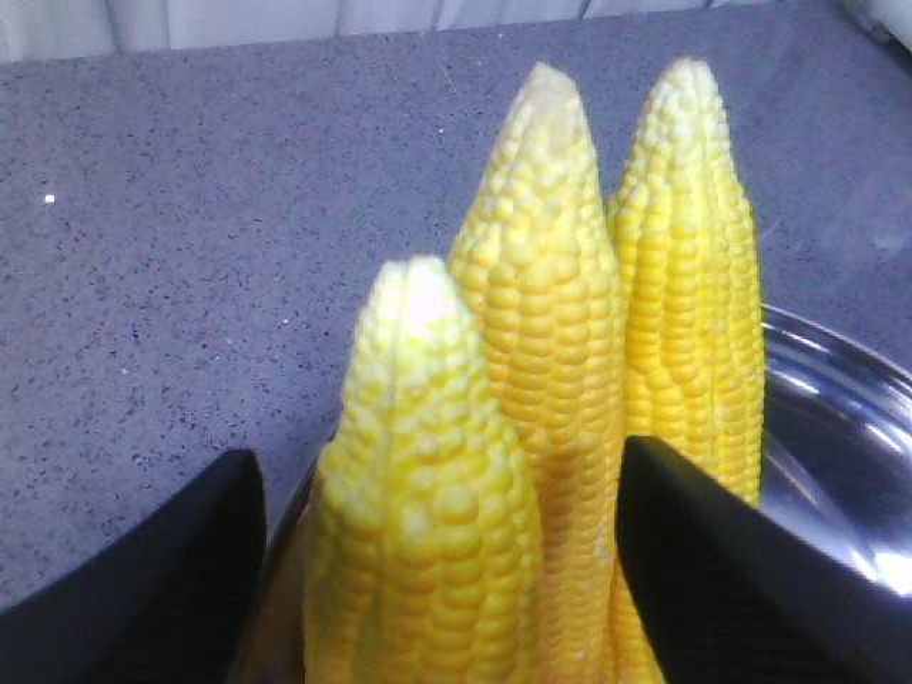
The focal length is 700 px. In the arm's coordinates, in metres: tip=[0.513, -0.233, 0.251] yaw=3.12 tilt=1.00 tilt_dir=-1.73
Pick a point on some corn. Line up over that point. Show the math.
Corn: at (422, 533)
Going straight down, the gripper lands at: (441, 489)
Offset right in the picture ≈ -0.004 m
Offset up in the picture ≈ -0.009 m
Picture right, in the arm's axes = (cos(yaw), sin(yaw)) = (cos(3.12), sin(3.12)) = (-1.000, 0.022)
Picture up, in the arm's axes = (-sin(yaw), cos(yaw)) = (-0.022, -1.000)
Move = offset right · picture right + offset up · picture up = -0.004 · (-1.000, 0.022) + (-0.009) · (-0.022, -1.000) = (0.004, 0.009) m
New position = tip + move = (0.513, -0.233) + (0.004, 0.009) = (0.517, -0.224) m
Distance to move = √(0.004² + 0.009²) = 0.010 m
Lined up to begin with (within 0.02 m)? 0.010 < 0.02, so yes
